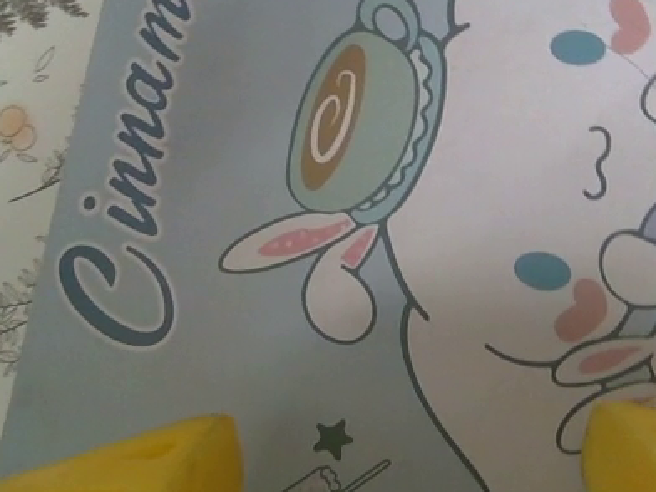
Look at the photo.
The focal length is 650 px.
What's the depth to the point at (303, 285)? (in meters) Reply in plain English.
Approximately 0.101 metres.

what depth is the point at (574, 385) at
(in meters) Reply in plain English.
Estimated at 0.089 metres.

What's the distance to the point at (283, 358) from the camera position? (in meters) Reply in plain English.
Looks like 0.102 metres.

I need the actual distance from the point at (489, 91) to the point at (534, 96), not the on-screen one. (in meters) Reply in plain English.
Roughly 0.007 metres.

please estimate depth for the point at (471, 489)
(in meters) Reply in plain English.
I'd estimate 0.092 metres.

